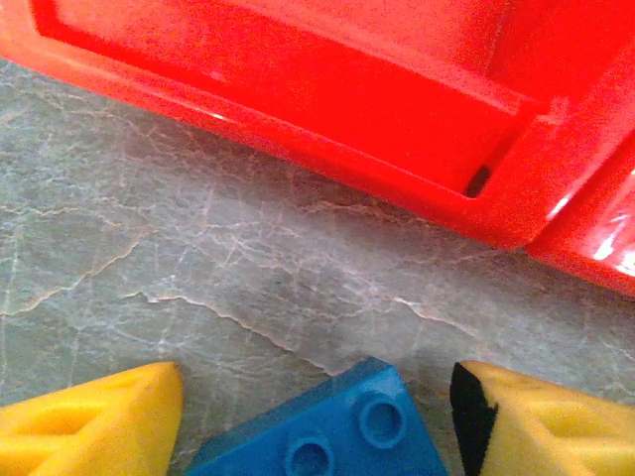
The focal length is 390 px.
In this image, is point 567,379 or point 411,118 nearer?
point 411,118

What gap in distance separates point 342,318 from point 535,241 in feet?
0.159

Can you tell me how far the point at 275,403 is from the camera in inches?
3.81

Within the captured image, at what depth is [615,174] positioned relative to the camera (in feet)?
0.216

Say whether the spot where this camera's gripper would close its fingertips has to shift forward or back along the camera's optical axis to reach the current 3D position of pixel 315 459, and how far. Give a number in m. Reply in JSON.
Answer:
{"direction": "back", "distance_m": 0.019}

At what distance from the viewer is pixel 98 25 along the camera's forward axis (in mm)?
75

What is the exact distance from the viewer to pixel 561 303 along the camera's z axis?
107mm

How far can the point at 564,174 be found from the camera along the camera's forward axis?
0.221ft

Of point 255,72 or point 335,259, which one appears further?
point 335,259

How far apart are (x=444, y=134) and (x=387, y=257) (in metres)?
0.043

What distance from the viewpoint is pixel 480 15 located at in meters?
0.121

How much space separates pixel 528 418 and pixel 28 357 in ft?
0.361

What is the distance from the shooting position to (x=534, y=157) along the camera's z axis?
67 mm

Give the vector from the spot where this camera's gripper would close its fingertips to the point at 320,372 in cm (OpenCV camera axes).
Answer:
(0.1, -0.1, 0.5)

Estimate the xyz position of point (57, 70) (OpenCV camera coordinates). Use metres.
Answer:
(-0.053, -0.035, 0.080)

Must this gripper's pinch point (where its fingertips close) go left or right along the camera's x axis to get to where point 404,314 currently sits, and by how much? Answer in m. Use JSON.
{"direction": "right", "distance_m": 0.023}

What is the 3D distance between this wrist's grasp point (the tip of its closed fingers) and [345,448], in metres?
0.019

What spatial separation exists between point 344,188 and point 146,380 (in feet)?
0.222

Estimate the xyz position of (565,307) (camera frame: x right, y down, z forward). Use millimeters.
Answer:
(70, 19, 107)

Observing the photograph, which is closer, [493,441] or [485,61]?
[493,441]

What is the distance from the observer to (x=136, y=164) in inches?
4.17

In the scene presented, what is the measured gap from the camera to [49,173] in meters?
0.104

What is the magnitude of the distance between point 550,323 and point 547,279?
12 mm

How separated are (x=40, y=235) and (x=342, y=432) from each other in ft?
0.294

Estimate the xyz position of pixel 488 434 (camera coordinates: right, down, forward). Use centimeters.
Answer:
(3.5, 3.9, 7.7)
